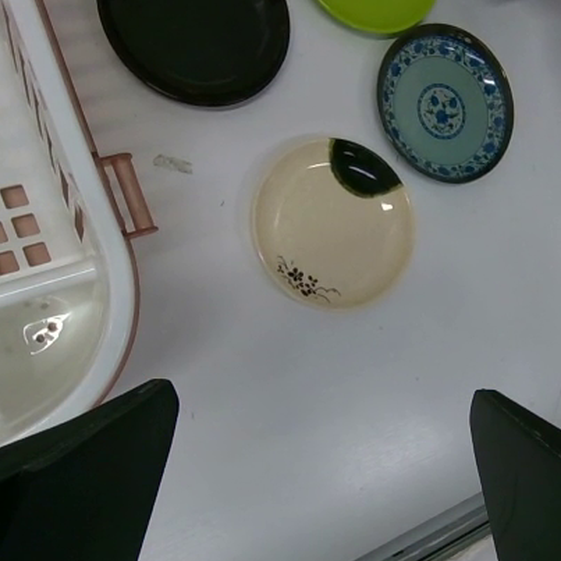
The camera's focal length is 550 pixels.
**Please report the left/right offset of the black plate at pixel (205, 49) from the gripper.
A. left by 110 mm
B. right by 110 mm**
A.

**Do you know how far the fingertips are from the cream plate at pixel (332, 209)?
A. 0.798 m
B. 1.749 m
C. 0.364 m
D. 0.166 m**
C.

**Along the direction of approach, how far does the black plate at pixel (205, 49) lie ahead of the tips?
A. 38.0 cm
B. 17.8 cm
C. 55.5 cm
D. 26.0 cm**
A.

